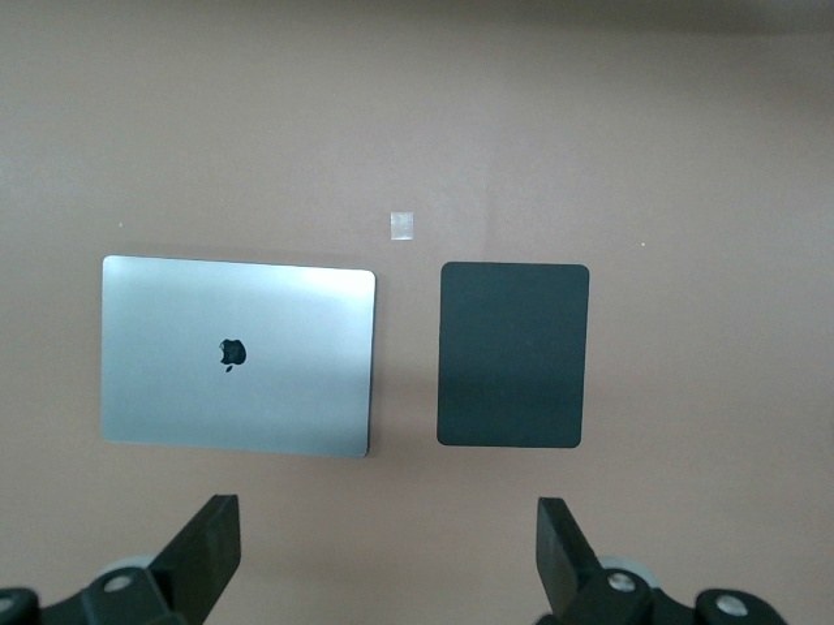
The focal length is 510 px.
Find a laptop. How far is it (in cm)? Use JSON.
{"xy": [227, 354], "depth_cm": 55.8}
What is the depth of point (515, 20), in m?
0.535
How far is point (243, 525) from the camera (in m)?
0.584
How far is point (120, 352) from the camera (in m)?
0.560
